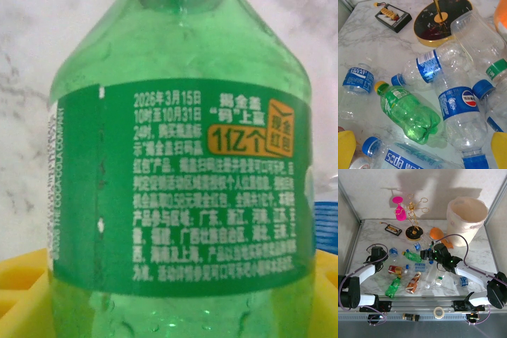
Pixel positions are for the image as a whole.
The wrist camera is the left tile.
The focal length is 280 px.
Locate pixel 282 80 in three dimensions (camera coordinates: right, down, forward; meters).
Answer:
(0.025, -0.020, 0.060)

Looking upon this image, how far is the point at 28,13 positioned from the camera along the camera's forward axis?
0.155 meters

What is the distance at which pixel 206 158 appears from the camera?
0.173 ft

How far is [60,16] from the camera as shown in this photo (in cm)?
15.9

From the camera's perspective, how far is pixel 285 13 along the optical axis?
0.203 metres

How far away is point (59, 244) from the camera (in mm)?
62

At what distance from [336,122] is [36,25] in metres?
0.205

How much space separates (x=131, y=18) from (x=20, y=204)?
10.8 centimetres

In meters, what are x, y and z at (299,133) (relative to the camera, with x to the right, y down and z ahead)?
(0.030, -0.008, 0.063)

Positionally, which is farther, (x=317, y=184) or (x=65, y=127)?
(x=317, y=184)

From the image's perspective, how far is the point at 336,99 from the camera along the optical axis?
19.8 cm

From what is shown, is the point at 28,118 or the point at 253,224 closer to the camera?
the point at 253,224

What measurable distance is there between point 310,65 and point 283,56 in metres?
0.163

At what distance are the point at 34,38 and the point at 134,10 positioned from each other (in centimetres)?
11.7

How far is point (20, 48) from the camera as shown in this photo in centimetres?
15.0

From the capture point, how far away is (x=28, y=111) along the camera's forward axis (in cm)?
14.4

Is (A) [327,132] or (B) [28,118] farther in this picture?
(A) [327,132]

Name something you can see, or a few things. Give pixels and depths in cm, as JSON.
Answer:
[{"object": "green bottle", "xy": [182, 177], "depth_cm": 5.2}]
